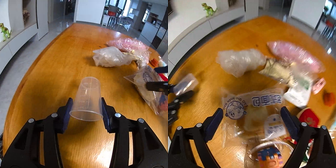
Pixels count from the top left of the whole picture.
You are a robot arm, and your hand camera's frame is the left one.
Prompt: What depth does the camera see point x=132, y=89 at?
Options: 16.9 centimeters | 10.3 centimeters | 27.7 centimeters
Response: 16.9 centimeters

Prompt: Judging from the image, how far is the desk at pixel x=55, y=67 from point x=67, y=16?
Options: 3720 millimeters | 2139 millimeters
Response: 3720 millimeters

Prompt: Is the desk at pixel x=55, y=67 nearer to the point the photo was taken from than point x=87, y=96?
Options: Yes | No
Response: No

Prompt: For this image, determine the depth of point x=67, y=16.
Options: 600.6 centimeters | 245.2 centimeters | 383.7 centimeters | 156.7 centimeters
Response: 245.2 centimeters

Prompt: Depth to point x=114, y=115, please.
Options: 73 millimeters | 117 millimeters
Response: 73 millimeters

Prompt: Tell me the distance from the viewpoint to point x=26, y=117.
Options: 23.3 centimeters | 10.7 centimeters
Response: 10.7 centimeters

